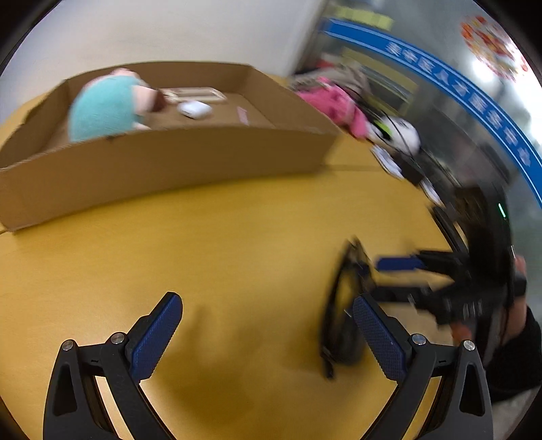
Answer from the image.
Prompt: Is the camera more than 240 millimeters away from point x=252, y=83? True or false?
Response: true

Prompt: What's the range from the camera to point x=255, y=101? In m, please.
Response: 0.391 meters

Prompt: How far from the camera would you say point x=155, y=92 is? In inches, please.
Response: 5.6 inches

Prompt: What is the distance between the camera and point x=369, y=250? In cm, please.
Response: 23.6 centimeters

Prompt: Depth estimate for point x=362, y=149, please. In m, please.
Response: 0.461 meters

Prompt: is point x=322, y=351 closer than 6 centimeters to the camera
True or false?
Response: false

